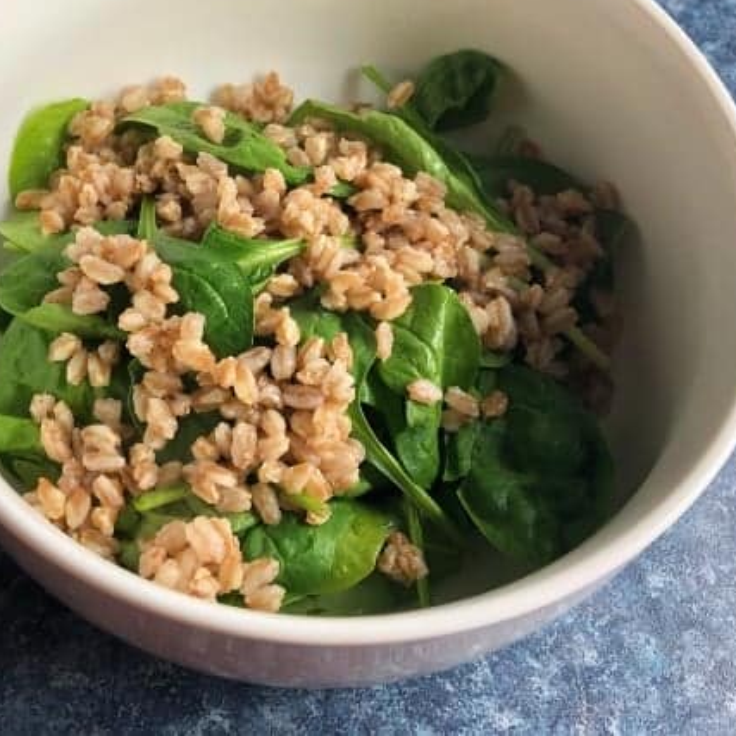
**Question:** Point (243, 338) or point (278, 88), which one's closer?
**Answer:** point (243, 338)

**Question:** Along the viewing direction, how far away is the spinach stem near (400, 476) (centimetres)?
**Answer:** 38.3

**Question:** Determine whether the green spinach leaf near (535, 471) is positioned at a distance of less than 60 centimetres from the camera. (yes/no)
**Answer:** yes

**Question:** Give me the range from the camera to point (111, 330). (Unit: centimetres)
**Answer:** 38.9

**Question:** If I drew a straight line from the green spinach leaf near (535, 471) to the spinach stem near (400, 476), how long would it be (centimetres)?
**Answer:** 2.5

